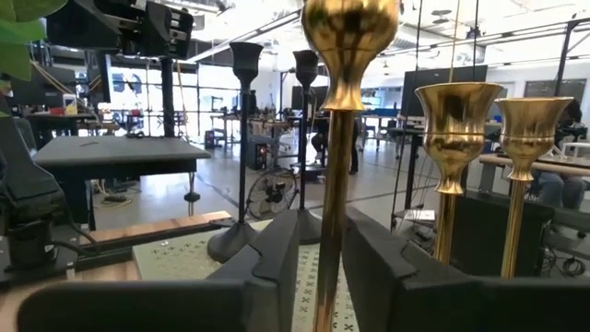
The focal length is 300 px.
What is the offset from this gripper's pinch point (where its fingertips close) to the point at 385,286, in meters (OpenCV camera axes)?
(0.011, 0.009, -0.040)

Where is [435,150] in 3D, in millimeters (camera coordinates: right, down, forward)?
(61, -7, 126)

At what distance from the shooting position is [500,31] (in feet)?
15.271

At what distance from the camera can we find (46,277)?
493 mm

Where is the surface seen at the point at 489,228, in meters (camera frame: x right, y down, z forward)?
(1.277, 0.393, 1.929)

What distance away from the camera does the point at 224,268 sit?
6.2 cm

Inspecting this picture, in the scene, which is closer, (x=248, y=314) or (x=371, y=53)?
(x=248, y=314)

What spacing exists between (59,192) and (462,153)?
622 mm

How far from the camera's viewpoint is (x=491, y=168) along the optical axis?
2250mm

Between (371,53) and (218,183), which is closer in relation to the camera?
(371,53)

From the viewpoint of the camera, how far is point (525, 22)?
442.3 centimetres

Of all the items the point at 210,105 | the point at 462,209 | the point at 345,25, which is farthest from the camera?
the point at 210,105

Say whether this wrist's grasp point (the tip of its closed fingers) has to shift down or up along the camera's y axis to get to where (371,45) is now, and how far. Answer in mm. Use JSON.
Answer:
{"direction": "up", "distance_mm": 48}

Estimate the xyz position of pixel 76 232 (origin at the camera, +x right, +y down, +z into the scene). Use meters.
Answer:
(-0.451, 0.136, 0.619)

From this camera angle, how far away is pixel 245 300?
35 millimetres

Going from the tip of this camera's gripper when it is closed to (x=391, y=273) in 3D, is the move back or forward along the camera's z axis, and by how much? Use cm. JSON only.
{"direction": "back", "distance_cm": 4.4}

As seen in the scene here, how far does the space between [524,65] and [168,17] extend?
5832 millimetres

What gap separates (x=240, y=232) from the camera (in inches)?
12.26

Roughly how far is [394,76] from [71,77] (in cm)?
471.4

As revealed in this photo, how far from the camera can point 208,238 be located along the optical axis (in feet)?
1.139

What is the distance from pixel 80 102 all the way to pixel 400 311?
4.055 meters

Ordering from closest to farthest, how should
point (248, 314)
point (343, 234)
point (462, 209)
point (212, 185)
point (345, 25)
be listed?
point (248, 314) → point (345, 25) → point (343, 234) → point (462, 209) → point (212, 185)

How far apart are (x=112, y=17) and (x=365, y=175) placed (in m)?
4.923

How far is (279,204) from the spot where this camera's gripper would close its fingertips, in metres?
2.791

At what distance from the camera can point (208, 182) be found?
4.195 metres

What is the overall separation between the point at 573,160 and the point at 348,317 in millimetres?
2567

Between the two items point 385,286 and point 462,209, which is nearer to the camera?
point 385,286
